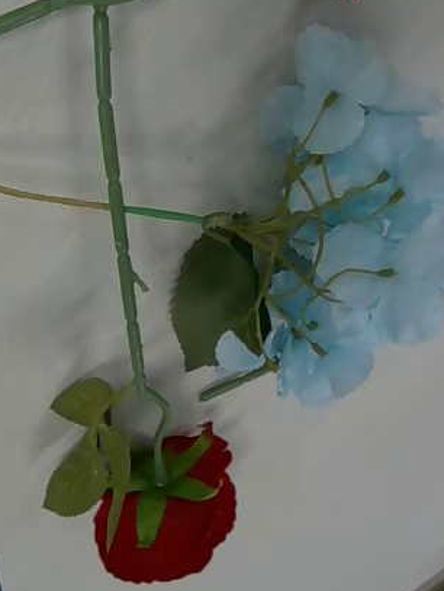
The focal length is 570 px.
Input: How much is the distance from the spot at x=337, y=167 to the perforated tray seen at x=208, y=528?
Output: perforated tray not found
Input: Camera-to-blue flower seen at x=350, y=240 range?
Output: 0.251 m
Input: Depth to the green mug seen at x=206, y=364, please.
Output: green mug not visible
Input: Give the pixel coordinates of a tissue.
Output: tissue not found
